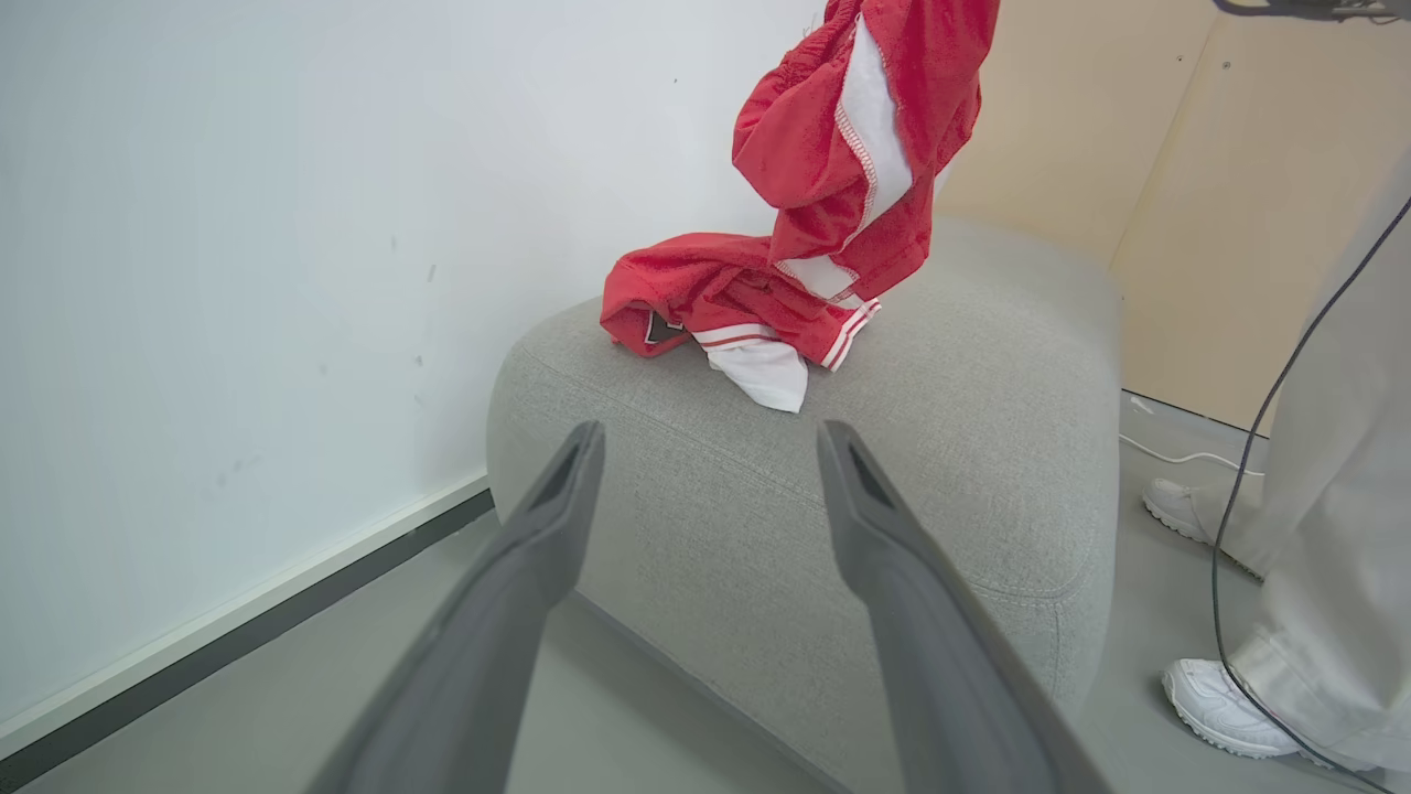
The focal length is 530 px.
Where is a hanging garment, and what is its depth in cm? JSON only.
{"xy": [816, 145], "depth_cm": 30.2}
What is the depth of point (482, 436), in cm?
67.0
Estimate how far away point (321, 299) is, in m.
0.46
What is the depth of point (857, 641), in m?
0.35
